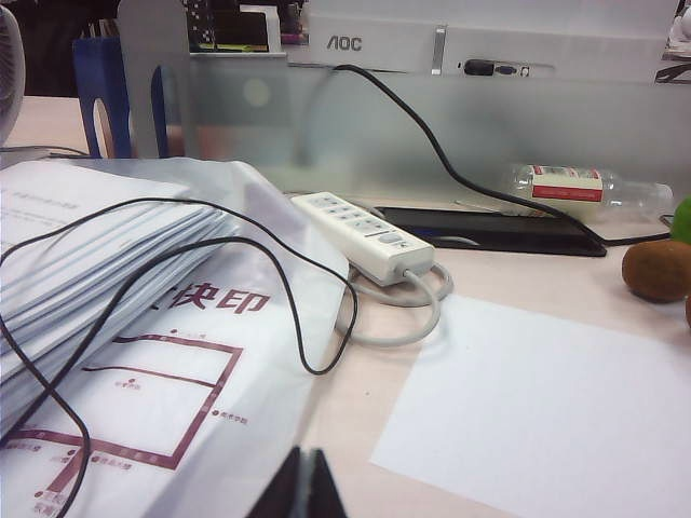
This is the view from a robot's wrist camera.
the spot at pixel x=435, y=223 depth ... 22.9in
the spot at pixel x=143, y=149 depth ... 20.8in
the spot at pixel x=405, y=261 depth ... 17.5in
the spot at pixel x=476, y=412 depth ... 12.9in
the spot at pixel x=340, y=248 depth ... 19.2in
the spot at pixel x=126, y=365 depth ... 12.3in
